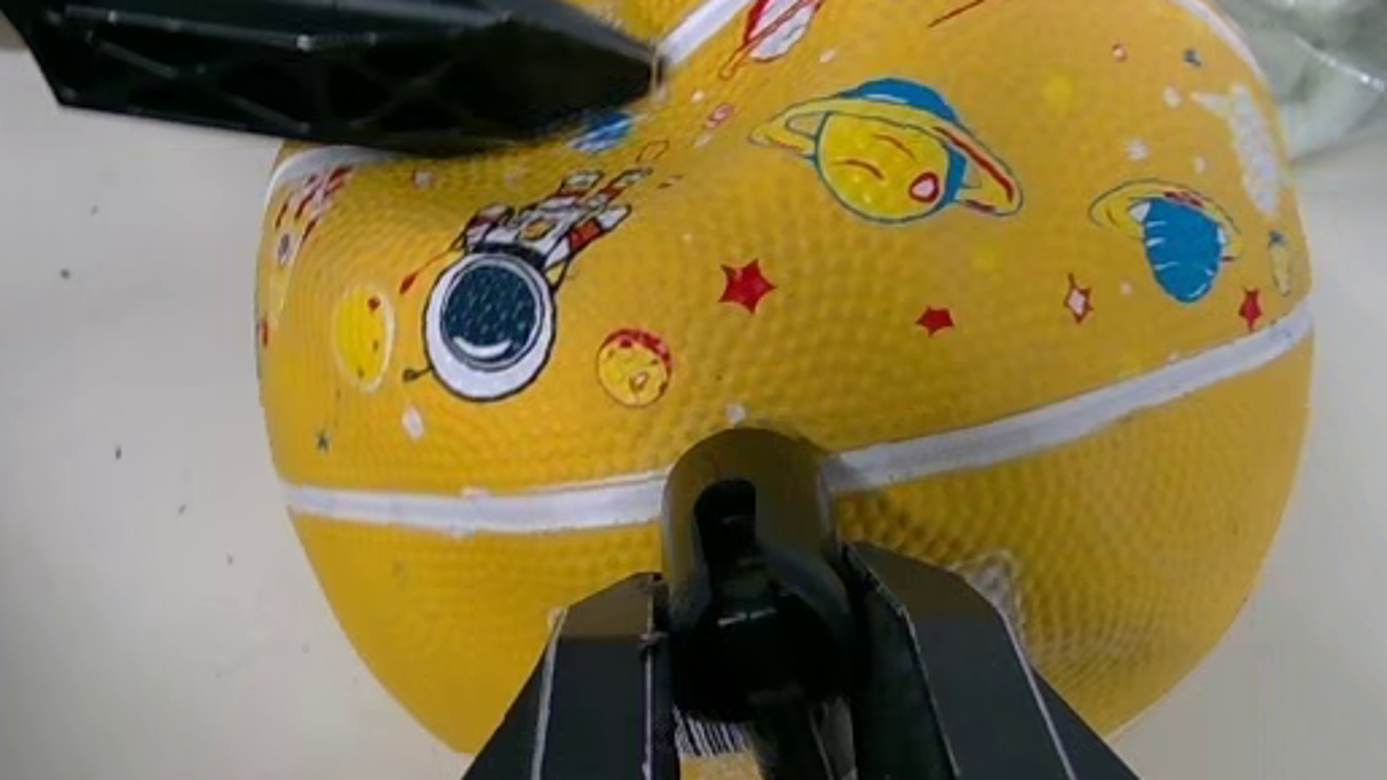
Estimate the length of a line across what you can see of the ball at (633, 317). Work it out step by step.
Physical span ≈ 14.9 cm
Opposite edges: (256, 330), (1305, 294)
Apparent span = √((1305 - 256)² + (330 - 294)²) = 1050 px
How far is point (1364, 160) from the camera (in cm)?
32.5
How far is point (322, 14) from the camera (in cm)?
12.6
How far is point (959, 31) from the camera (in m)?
0.12
